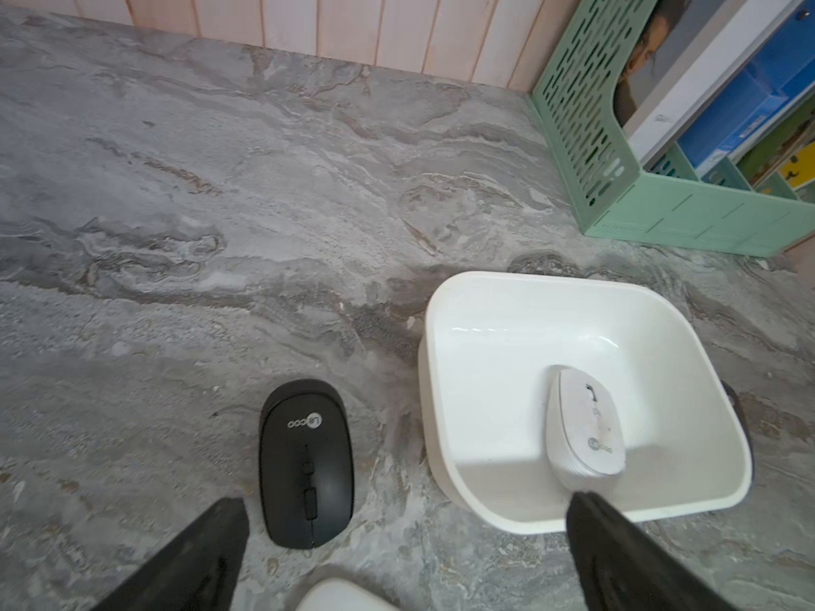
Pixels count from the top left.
required lateral move for the black mouse near (305, 440): left
end effector tip to the white mouse near (583, 434) distance: 21.0 centimeters
the black mouse near (305, 440) forward separation from the jaw tips along the tool axis: 9.4 centimeters
